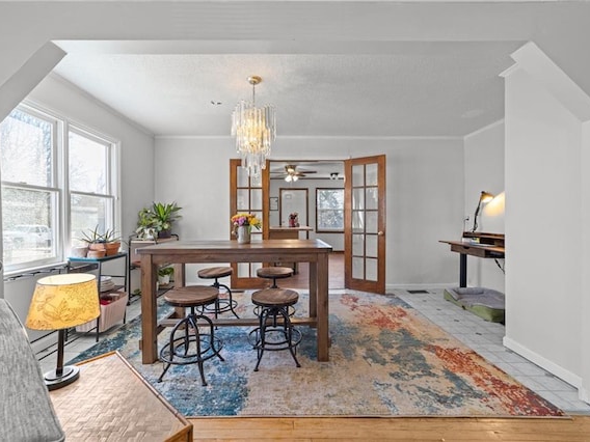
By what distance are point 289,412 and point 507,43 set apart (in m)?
2.61

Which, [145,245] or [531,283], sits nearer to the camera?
[531,283]

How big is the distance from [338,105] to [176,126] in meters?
2.42

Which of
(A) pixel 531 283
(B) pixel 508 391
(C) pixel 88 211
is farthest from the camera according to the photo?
(C) pixel 88 211

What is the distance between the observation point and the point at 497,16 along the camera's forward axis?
1699 millimetres

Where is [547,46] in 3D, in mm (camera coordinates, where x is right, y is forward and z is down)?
(1513, 1705, -1050)

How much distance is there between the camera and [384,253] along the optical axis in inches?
167

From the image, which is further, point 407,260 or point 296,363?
point 407,260

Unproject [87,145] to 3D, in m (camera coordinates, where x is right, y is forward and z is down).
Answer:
(-2.49, 3.24, -0.90)

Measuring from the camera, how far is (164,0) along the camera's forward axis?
1.63 meters

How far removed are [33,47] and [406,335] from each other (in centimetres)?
364

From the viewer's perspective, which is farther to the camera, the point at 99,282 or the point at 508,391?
the point at 99,282

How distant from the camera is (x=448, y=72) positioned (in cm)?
262

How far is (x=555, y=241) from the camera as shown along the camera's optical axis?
2.15 m

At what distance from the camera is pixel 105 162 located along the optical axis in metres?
3.60

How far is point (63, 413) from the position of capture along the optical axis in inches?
38.3

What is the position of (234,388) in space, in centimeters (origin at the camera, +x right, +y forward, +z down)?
(-43, 191, 117)

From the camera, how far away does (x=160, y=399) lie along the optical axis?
104 centimetres

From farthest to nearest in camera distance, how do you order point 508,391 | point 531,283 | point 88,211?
1. point 88,211
2. point 531,283
3. point 508,391

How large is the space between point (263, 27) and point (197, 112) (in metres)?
2.19

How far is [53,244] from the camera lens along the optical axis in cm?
267

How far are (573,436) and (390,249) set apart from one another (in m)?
3.19

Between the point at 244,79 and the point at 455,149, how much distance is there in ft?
12.3
